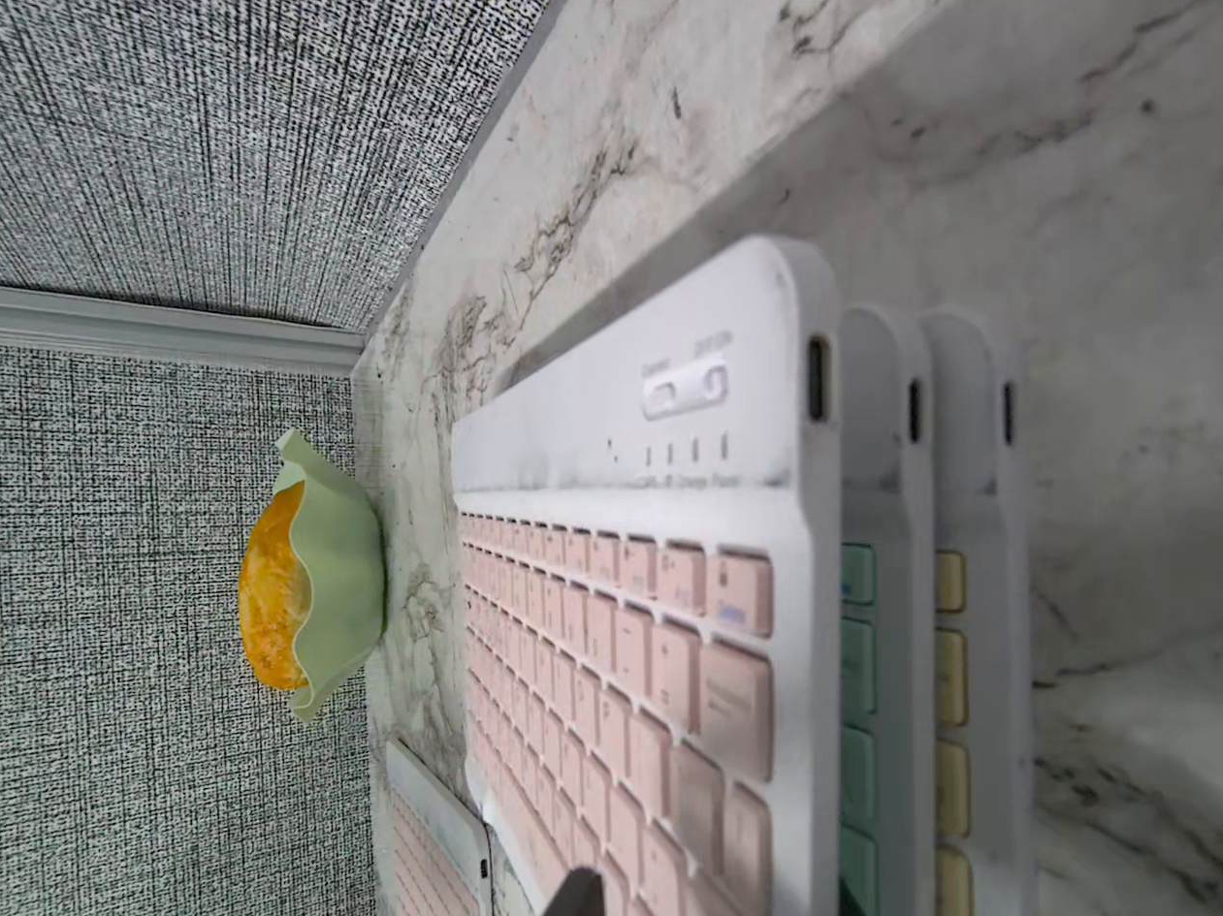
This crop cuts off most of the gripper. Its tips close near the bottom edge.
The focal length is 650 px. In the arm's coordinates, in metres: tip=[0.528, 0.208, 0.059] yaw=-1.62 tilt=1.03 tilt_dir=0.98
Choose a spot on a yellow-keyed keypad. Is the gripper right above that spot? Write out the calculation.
Yellow-keyed keypad: pixel (950, 755)
Going straight down, the gripper lands at: (708, 914)
Error right in the image ≈ 0.014 m
Error up in the image ≈ 0.019 m
Image right, in the arm's axes = (cos(yaw), sin(yaw)) = (cos(-1.62), sin(-1.62)) = (-0.049, -0.999)
Image up, in the arm's axes = (-sin(yaw), cos(yaw)) = (0.999, -0.049)
Move = error right × image right + error up × image up = 0.014 × (-0.049, -0.999) + 0.019 × (0.999, -0.049) = (0.018, -0.015) m
New position = tip + move = (0.528, 0.208) + (0.018, -0.015) = (0.546, 0.193) m
Length of the move = √(0.018² + (-0.015)²) = 0.023 m
Lined up (within 0.02 m)? 0.023 ≥ 0.02, so no
